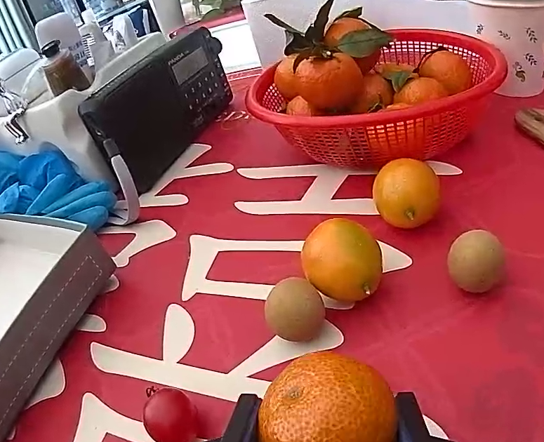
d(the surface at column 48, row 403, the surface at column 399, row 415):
188 mm
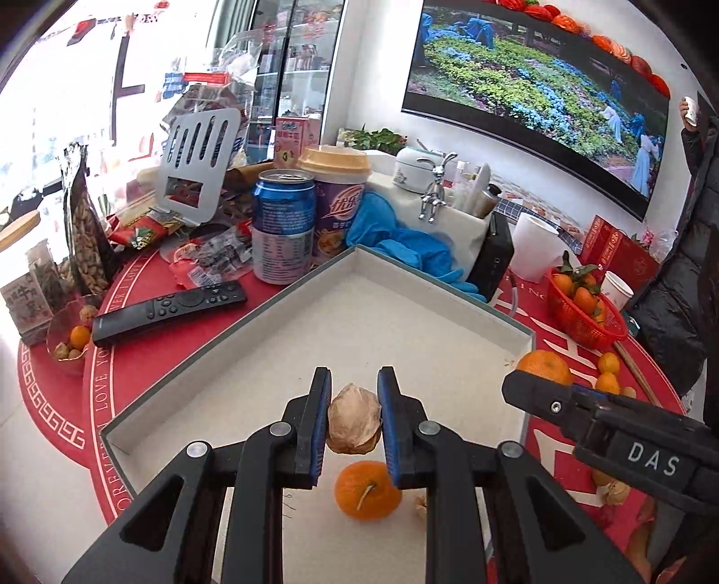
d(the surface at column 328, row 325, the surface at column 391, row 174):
223 mm
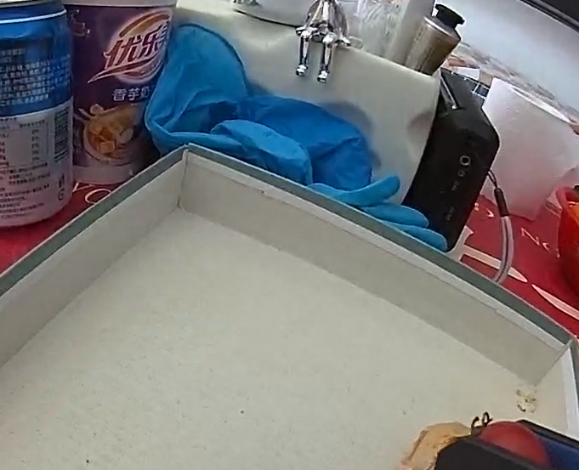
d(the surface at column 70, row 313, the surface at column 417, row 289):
152 mm
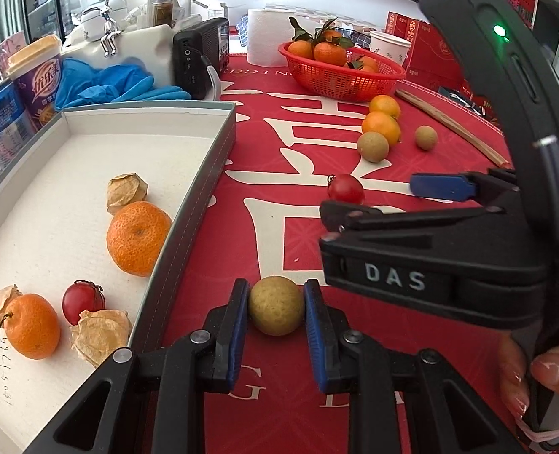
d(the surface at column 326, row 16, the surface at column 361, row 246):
1697 mm
